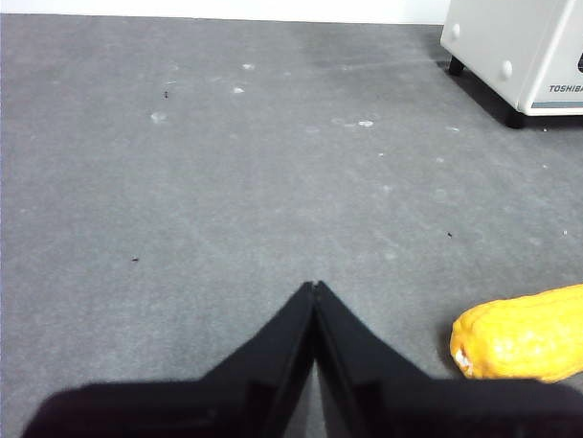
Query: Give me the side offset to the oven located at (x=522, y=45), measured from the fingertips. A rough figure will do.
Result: Right by 20 cm.
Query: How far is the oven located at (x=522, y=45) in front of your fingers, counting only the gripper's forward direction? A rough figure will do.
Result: 35 cm.
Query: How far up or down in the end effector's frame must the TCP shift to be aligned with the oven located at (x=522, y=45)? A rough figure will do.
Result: Up by 7 cm.
